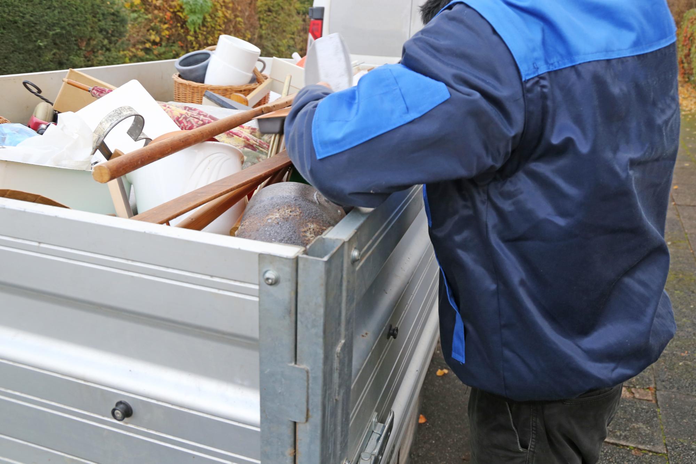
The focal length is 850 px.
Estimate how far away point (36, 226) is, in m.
1.555
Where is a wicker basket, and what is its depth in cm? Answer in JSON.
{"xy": [199, 89], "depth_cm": 281.8}
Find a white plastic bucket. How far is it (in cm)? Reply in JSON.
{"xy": [188, 180], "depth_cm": 197.6}
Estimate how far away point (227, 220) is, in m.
1.900
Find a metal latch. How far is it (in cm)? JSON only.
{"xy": [377, 440], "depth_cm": 177.4}
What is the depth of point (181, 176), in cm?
197.1
